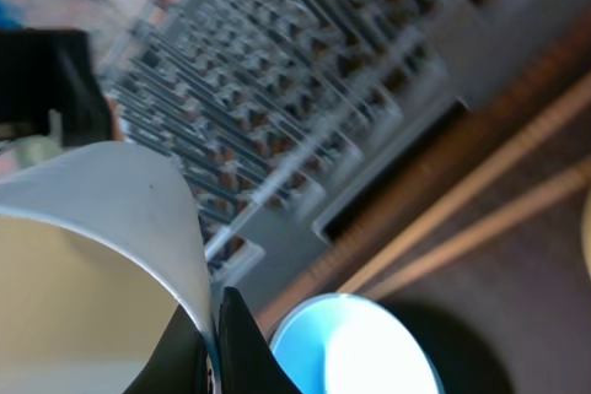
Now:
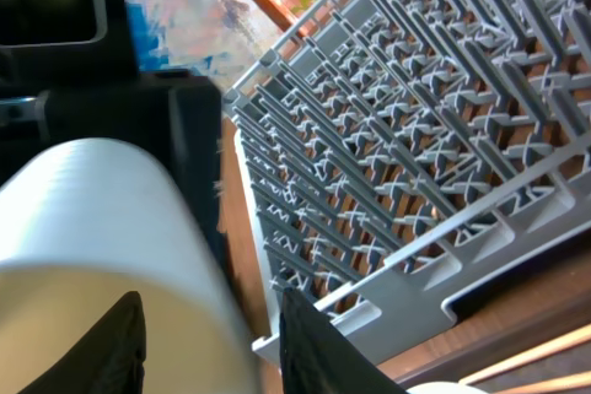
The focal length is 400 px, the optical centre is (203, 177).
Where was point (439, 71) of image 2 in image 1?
[293, 19]
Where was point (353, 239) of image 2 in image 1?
[235, 189]
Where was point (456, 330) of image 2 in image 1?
[332, 252]
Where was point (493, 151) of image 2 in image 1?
[336, 79]
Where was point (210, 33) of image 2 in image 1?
[74, 9]
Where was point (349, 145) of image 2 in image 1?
[223, 101]
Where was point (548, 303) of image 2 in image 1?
[398, 208]
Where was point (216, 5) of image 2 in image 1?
out of view
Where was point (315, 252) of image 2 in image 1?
[203, 209]
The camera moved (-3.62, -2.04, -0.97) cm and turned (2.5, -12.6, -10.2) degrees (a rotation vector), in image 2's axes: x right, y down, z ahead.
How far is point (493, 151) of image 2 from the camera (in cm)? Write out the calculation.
In image 1: (336, 79)
Lens distortion: small
Without the rotation = (336, 79) rotated by (-2.5, 12.6, 10.2) degrees = (457, 123)
Parallax in x = 457 - 493 = -36 px
Pixels from centre = 457 - 203 = 254 px
Depth = (focal length * move right - pixels from centre * move ahead) / parallax = (400 * (-3.62) - 254 * (-0.97)) / (-36) = (-1448 - (-246.38)) / (-36) = -1201.62 / (-36) = 33.4 cm
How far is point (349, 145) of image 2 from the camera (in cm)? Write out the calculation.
In image 1: (223, 101)
Lens distortion: small
Without the rotation = (223, 101) rotated by (-2.5, 12.6, 10.2) degrees = (325, 129)
Parallax in x = 325 - 349 = -24 px
Pixels from centre = 325 - 203 = 122 px
Depth = (focal length * move right - pixels from centre * move ahead) / parallax = (400 * (-3.62) - 122 * (-0.97)) / (-24) = (-1448 - (-118.34)) / (-24) = -1329.66 / (-24) = 55.4 cm
